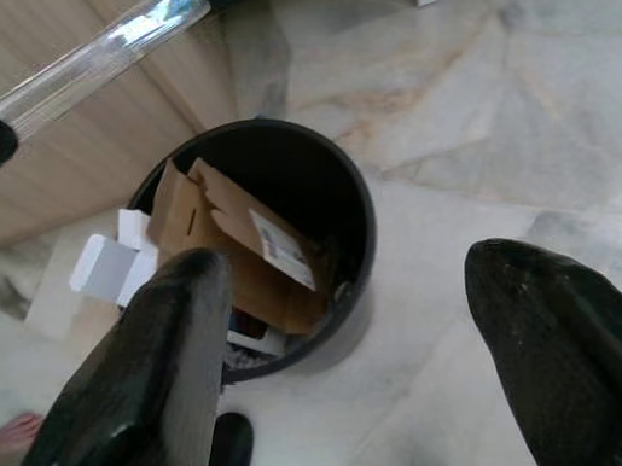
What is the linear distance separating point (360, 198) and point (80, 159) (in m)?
0.446

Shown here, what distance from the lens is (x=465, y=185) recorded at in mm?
764

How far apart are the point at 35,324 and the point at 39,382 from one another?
0.350 ft

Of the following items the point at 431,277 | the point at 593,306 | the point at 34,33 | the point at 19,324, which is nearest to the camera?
the point at 593,306

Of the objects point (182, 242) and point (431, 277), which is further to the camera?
point (431, 277)

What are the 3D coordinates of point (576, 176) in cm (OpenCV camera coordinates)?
(39.2, -8.2, 72.6)

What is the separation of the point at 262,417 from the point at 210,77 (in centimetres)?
54.2

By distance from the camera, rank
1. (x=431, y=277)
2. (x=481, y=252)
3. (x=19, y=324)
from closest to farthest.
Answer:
(x=481, y=252), (x=431, y=277), (x=19, y=324)

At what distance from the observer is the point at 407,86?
862 millimetres

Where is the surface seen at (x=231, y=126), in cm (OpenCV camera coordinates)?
(-9.3, -12.4, 57.4)

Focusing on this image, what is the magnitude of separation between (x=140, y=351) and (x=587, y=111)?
2.814 feet

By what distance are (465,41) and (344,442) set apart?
69.4 centimetres

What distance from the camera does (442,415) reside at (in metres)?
0.637

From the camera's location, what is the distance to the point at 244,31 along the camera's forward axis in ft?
3.263

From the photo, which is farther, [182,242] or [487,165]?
[487,165]

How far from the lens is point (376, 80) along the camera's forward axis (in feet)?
2.893

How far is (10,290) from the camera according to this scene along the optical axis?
0.917m

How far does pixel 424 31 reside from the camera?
0.894 metres

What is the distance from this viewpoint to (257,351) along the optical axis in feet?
2.182

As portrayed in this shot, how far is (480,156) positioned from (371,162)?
172 mm

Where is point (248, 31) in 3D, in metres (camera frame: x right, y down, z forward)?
(-0.126, -0.403, 0.992)

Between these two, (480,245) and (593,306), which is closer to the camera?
(593,306)

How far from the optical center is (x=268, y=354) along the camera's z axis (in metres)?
0.671
